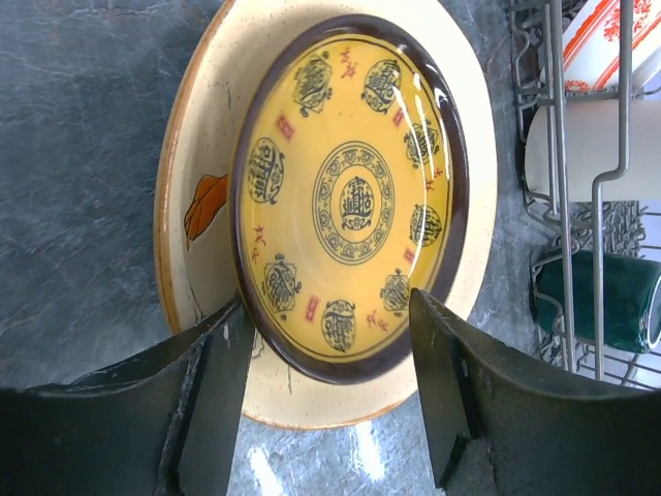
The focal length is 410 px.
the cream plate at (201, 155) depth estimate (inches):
5
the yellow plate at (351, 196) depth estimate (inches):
7
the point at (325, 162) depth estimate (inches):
7
